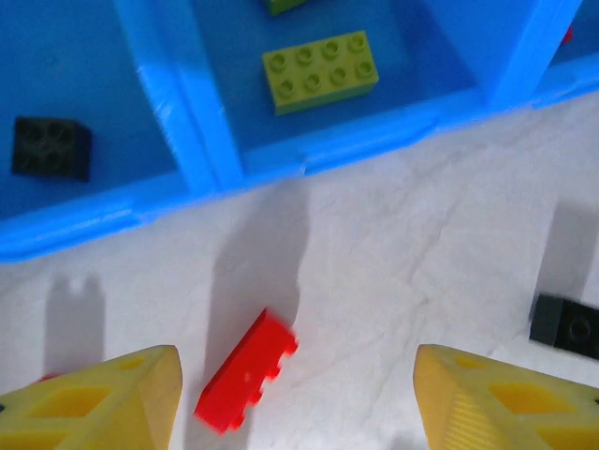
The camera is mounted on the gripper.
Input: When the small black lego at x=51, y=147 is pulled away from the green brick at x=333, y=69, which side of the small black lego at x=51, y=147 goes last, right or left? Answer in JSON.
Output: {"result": "right"}
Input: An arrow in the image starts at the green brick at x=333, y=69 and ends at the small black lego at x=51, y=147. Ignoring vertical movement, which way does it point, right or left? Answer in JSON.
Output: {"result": "left"}
